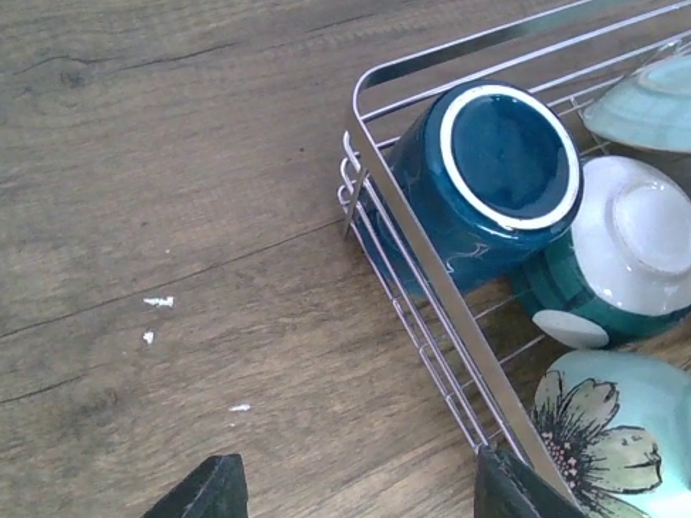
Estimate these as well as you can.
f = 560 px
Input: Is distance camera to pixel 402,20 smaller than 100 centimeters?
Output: Yes
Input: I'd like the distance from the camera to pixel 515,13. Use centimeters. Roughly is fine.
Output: I'd say 44 centimeters.
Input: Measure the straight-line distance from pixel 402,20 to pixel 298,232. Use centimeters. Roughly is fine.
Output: I get 19 centimeters.
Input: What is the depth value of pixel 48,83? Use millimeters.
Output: It's roughly 325 millimeters from the lens.
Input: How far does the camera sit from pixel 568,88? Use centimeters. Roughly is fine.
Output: It's 43 centimeters away.
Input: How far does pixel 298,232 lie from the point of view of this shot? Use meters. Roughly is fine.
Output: It's roughly 0.33 meters from the lens.
